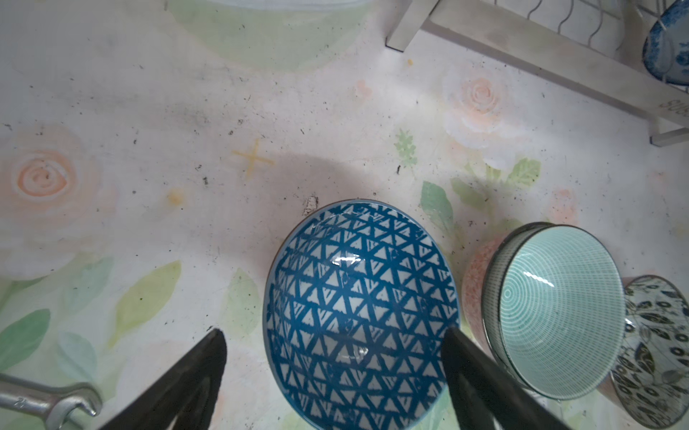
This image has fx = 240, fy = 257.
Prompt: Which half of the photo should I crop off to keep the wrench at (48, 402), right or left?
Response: right

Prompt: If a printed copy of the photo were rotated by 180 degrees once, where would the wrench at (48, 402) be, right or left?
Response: right

